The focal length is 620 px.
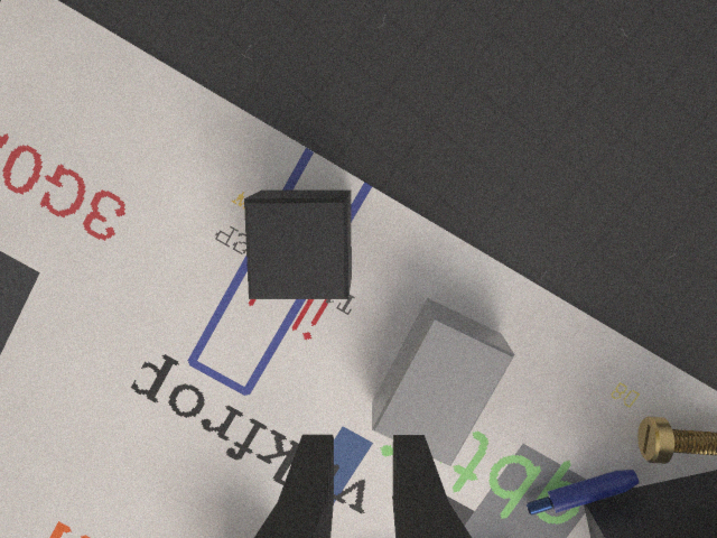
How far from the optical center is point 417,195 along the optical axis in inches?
9.98

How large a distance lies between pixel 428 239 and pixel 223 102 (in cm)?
9.9

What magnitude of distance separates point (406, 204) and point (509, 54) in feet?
0.230

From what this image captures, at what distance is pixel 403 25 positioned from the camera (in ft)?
0.786

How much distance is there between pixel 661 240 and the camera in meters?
0.255

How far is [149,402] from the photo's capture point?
0.898 feet

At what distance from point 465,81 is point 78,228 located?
0.552ft

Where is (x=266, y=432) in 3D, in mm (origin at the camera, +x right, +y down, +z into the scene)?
(-41, 72, 276)

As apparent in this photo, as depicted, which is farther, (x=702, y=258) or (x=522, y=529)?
(x=522, y=529)

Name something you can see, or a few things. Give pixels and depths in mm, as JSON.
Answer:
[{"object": "cube", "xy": [298, 244], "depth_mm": 220}, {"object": "bolt", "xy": [670, 441], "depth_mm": 252}, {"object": "plug", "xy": [585, 491], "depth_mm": 269}, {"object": "block", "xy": [440, 380], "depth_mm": 239}]

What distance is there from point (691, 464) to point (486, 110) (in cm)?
18.0

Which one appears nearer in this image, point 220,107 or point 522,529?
point 220,107

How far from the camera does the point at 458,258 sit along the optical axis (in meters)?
0.257

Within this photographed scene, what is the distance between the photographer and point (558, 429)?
0.272 m

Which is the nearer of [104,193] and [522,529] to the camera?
[104,193]

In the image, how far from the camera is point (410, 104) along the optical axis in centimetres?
24.6

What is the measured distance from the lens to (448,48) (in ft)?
0.791

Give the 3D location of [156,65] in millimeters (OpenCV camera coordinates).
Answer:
(-79, -80, 243)
